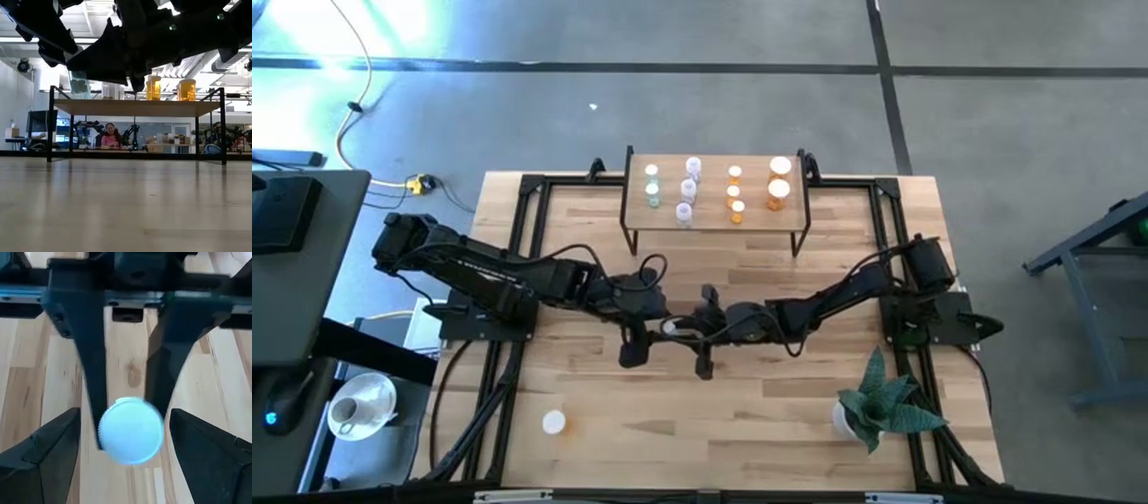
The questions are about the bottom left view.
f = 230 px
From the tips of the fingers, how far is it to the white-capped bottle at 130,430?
about 7 millimetres

